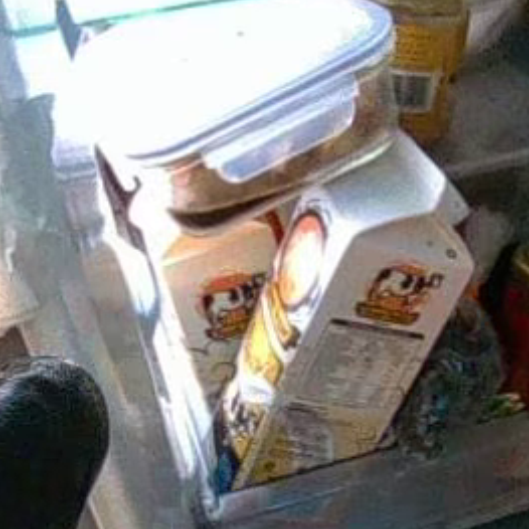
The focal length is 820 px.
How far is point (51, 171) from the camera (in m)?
0.176
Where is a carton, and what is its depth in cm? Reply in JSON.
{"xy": [371, 276], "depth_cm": 36.8}
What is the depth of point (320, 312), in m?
0.376
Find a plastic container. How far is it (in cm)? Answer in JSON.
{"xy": [228, 105], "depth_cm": 33.6}
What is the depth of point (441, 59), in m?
0.412
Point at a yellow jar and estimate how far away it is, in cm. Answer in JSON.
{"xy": [423, 1], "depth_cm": 39.6}
